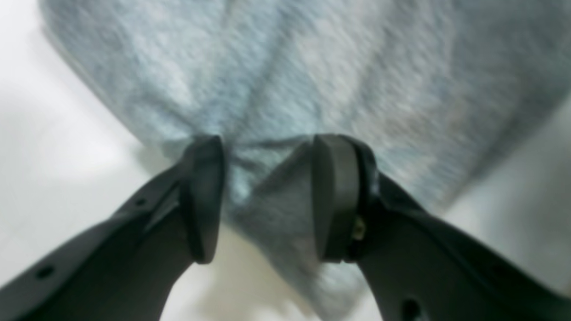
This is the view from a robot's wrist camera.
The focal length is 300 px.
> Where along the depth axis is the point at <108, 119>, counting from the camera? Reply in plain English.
The depth is 11.8 cm.
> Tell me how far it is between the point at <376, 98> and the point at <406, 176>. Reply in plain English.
Close to 3.5 cm.
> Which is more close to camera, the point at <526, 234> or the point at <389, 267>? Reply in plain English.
The point at <389, 267>, I think.
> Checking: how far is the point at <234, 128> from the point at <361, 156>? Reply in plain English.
They're about 5.1 cm apart.
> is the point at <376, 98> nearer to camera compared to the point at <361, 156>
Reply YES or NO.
NO.
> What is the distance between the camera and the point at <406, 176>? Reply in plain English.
Roughly 12.8 cm.
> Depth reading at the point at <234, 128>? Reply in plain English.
It's about 11.5 cm away.
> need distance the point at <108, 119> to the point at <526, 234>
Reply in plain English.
Approximately 20.8 cm.
